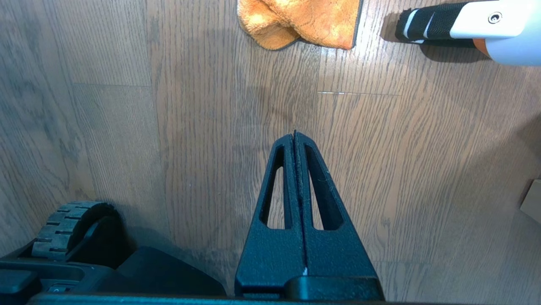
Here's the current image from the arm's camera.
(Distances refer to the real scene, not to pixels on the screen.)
Q: Point (x=434, y=148) to point (x=505, y=206), how far?
A: Measured in 3D, the distance from point (x=434, y=148) to point (x=505, y=206) is 179 mm.
Q: Between point (x=188, y=205) and point (x=447, y=85), how far is it?
A: Between point (x=447, y=85) and point (x=188, y=205), the distance is 465 mm.
Q: How much distance separates the camera from point (x=447, y=85)?
A: The distance between the lens and point (x=447, y=85) is 405 mm.
Q: Checking: how far is point (x=23, y=227) from my camera right now?
A: From the lens, point (x=23, y=227) is about 526 mm away.
Q: In this picture, how far from the camera is point (x=434, y=148)?
A: The depth at point (x=434, y=148) is 439 mm.
